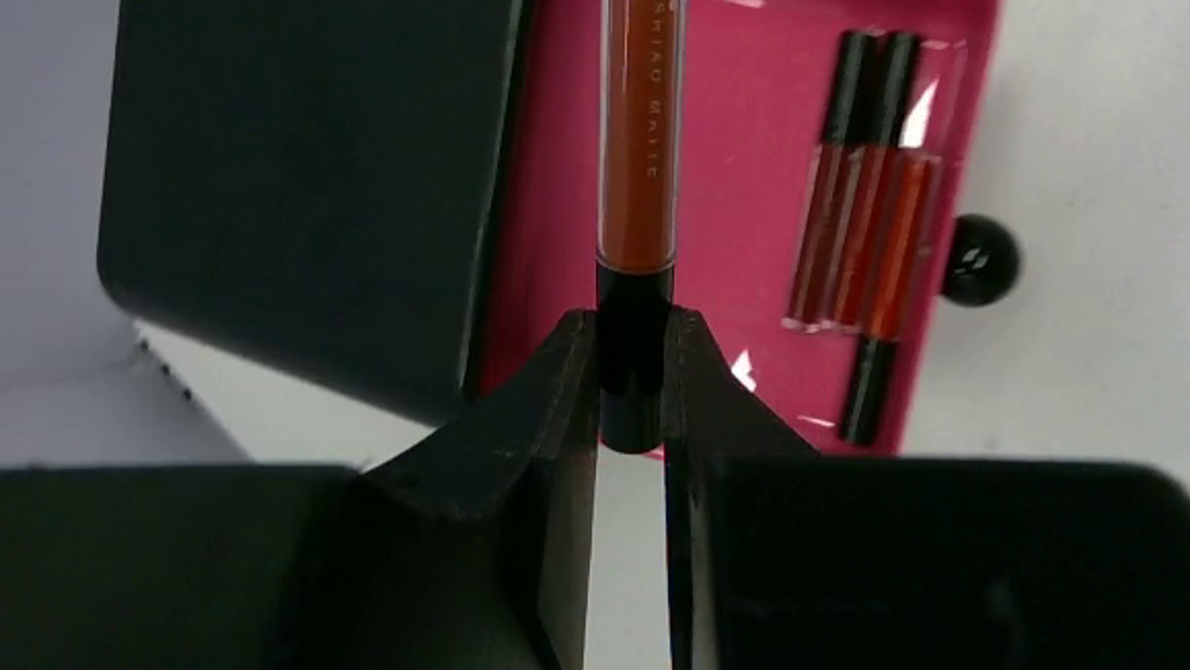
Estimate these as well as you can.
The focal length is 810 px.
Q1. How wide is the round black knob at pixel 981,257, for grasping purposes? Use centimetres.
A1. approximately 2.3 cm

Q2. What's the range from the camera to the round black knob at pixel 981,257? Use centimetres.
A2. approximately 24.8 cm

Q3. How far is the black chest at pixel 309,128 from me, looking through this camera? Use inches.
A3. approximately 10.7 in

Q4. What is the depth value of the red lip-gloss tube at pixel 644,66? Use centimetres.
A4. approximately 11.9 cm

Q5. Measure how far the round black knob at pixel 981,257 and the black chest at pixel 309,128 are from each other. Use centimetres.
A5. approximately 22.5 cm

